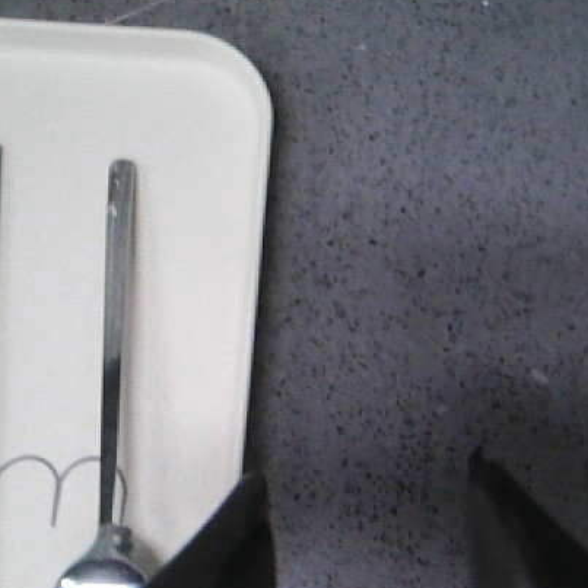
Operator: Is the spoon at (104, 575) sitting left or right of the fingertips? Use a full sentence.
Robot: With the gripper as reference, the spoon at (104, 575) sits to the left.
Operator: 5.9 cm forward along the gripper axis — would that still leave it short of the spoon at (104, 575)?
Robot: yes
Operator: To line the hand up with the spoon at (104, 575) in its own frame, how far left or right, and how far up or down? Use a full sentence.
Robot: To line the gripper up with the spoon at (104, 575) in its own frame, it should move 8.6 cm to the left and 8.8 cm down.
